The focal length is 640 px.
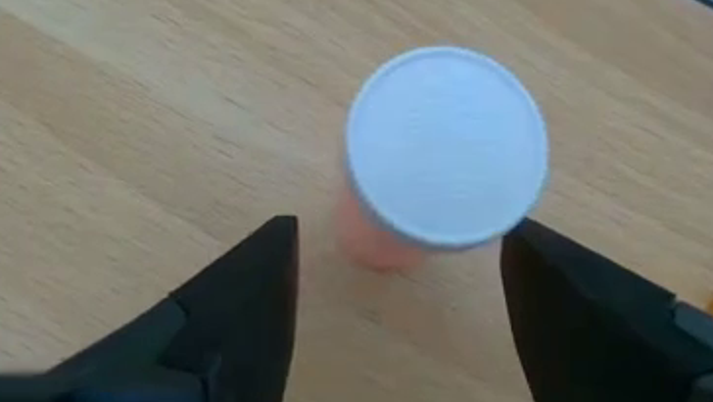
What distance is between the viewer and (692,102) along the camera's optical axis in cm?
15.0

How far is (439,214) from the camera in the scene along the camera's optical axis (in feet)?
0.261

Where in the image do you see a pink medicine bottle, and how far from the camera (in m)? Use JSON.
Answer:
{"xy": [443, 153], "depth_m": 0.081}

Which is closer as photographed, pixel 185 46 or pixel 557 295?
pixel 557 295

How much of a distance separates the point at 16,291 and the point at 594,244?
123mm

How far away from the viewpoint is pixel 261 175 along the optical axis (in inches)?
5.48

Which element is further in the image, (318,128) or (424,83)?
(318,128)

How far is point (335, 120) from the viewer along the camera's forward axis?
0.143m

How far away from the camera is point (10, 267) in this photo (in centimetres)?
13.1

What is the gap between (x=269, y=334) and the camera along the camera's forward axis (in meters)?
0.085

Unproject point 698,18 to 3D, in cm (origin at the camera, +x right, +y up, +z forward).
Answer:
(8.5, 4.5, 15.5)

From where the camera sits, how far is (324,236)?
138mm

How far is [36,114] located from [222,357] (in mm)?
99

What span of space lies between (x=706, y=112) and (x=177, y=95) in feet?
0.405

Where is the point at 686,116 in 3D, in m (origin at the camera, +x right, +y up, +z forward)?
(0.078, 0.020, 0.149)

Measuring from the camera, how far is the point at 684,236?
0.469 ft

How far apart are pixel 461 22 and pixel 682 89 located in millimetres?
55

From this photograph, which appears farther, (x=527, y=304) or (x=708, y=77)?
(x=708, y=77)
